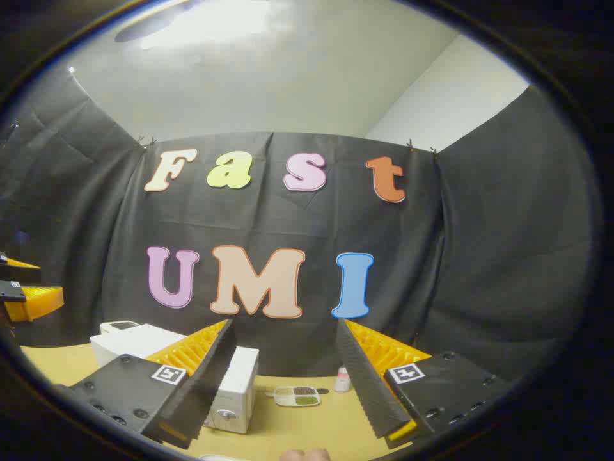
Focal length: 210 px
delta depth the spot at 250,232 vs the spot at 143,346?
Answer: Roughly 0.470 m farther from the camera.
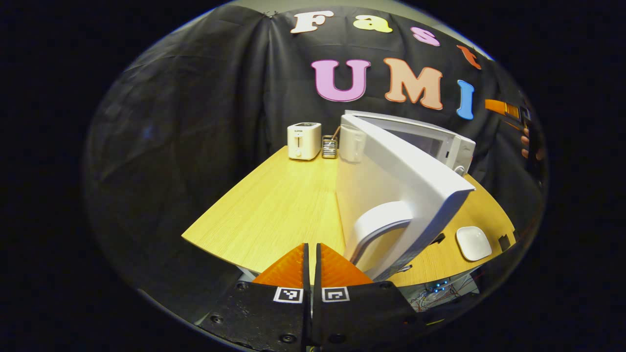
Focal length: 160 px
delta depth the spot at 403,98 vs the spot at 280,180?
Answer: Roughly 0.109 m farther from the camera.
